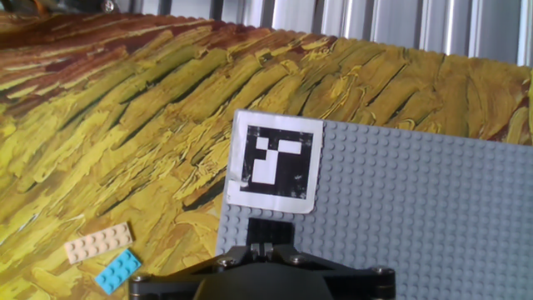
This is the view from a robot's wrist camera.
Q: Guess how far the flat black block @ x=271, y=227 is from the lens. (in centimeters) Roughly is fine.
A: 28 centimeters, roughly.
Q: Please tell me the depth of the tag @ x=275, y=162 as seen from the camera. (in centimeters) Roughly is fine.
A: About 28 centimeters.
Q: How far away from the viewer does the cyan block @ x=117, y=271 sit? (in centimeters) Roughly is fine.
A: Close to 28 centimeters.
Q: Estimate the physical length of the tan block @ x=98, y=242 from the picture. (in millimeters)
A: close to 47 millimeters
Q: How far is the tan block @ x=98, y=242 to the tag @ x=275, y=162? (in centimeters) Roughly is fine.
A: Roughly 14 centimeters.
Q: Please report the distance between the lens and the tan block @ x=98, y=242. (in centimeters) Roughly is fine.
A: Approximately 28 centimeters.
